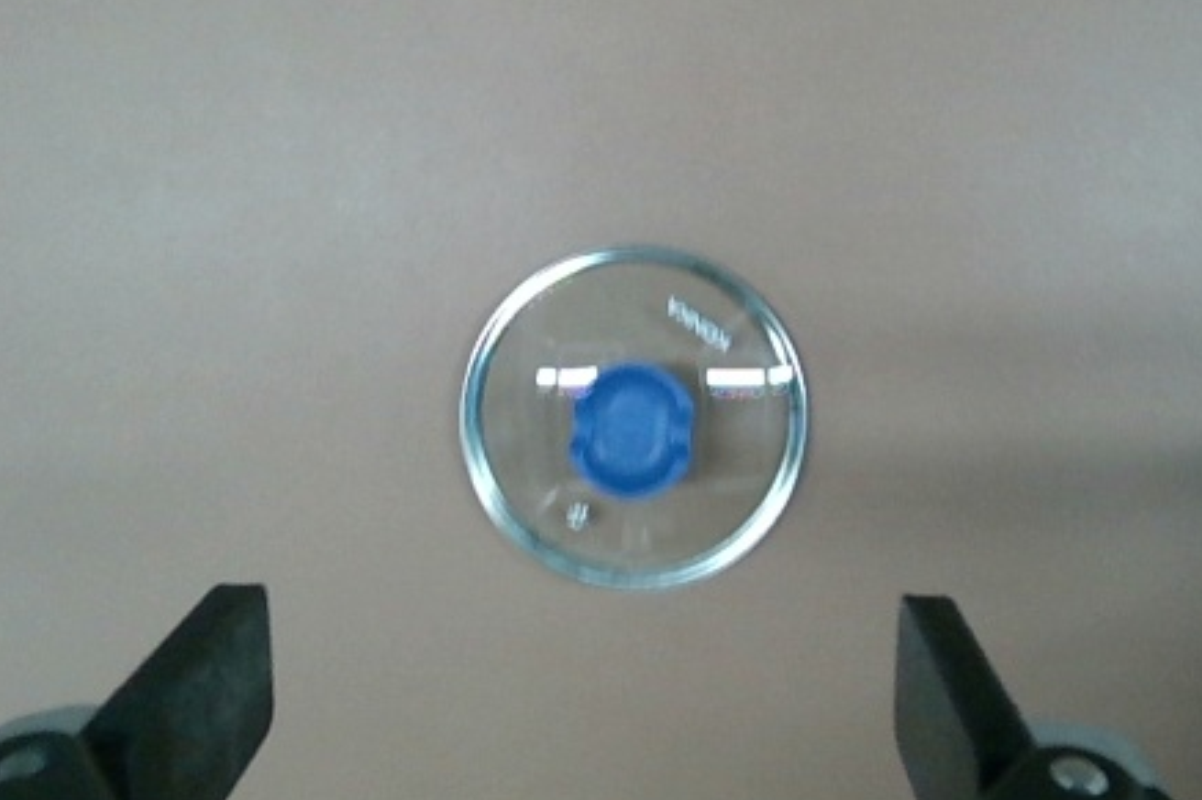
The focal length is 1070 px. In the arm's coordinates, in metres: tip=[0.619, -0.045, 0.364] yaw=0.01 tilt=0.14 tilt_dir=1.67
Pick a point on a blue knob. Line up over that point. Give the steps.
Blue knob: at (634, 413)
Where the gripper would land: (640, 427)
Error right in the image ≈ -0.003 m
Error up in the image ≈ 0.006 m
Image right, in the arm's axes = (cos(yaw), sin(yaw)) = (cos(0.01), sin(0.01)) = (1.000, 0.010)
Image up, in the arm's axes = (-sin(yaw), cos(yaw)) = (-0.010, 1.000)
Move = error right × image right + error up × image up = -0.003 × (1.000, 0.010) + 0.006 × (-0.010, 1.000) = (-0.003, 0.006) m
New position = tip + move = (0.619, -0.045) + (-0.003, 0.006) = (0.616, -0.039) m
Length of the move = √((-0.003)² + 0.006²) = 0.007 m
Already lined up (within 0.02 m)? 0.007 < 0.02, so yes
